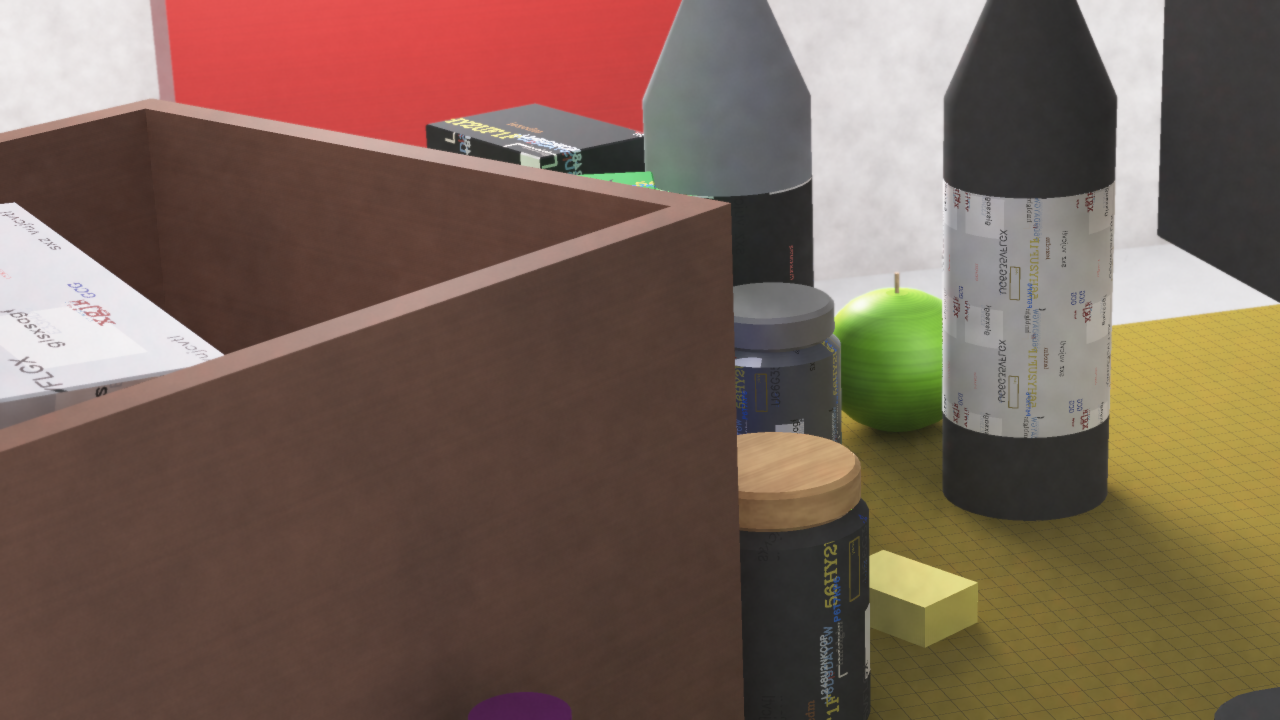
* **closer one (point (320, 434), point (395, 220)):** Point (320, 434).
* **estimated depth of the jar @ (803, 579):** 0.858 m.
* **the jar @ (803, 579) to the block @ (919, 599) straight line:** 0.128 m.
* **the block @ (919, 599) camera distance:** 0.972 m.
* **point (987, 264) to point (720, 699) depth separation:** 0.233 m.
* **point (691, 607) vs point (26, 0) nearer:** Point (691, 607).
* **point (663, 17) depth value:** 2.392 m.
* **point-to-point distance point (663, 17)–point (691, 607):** 1.641 m.
